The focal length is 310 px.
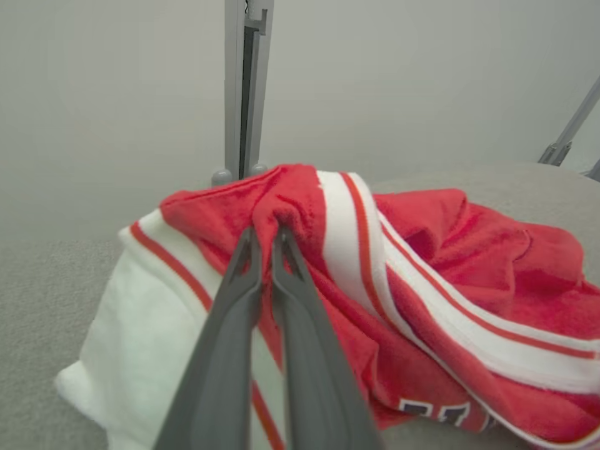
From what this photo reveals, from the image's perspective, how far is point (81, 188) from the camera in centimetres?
47.4

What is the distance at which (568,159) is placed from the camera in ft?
3.500

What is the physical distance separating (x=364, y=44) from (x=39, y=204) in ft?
2.015

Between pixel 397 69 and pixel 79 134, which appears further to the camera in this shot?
pixel 397 69

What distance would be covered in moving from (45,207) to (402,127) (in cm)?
71.8

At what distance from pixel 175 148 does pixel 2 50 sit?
0.817 ft

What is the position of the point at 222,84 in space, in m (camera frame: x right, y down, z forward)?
(-0.123, -0.224, 0.471)

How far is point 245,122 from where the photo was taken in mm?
552

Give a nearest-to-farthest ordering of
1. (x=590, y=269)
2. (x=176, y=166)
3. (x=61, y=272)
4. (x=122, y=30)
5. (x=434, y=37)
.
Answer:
(x=61, y=272), (x=590, y=269), (x=122, y=30), (x=176, y=166), (x=434, y=37)

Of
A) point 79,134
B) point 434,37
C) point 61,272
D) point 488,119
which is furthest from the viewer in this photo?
point 488,119

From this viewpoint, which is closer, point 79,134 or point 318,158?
point 79,134

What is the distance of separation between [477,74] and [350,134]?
0.320m

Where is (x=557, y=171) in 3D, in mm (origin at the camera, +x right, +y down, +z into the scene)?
(365, -76, 452)

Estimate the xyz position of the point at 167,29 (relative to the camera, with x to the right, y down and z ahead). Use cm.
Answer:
(-17.9, -26.8, 39.1)

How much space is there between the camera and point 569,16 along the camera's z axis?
0.688 m

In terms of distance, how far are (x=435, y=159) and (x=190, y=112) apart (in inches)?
24.91

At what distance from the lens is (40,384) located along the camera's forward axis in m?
0.147

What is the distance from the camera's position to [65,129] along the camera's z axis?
0.411m

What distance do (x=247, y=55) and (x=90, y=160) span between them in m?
0.303

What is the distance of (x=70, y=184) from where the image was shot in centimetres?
46.3

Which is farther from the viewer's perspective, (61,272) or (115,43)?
(115,43)

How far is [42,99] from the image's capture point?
0.376 metres

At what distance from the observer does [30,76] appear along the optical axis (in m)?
0.354
